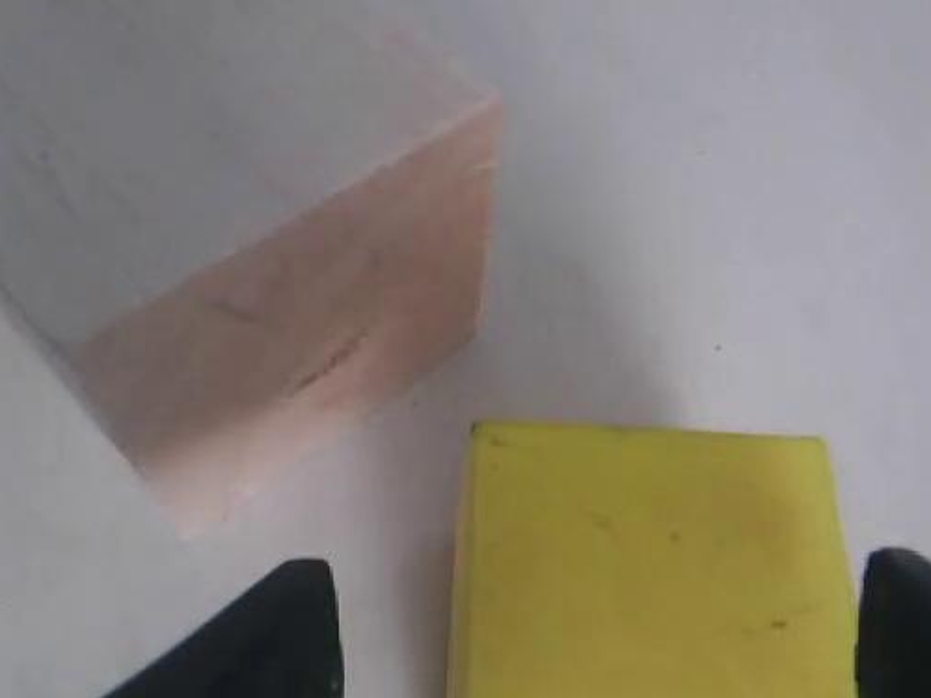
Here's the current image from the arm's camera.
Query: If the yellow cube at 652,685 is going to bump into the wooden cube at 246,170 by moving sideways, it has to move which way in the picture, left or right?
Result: Left.
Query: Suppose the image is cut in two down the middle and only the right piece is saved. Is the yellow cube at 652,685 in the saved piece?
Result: Yes.
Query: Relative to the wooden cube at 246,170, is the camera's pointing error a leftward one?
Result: No.
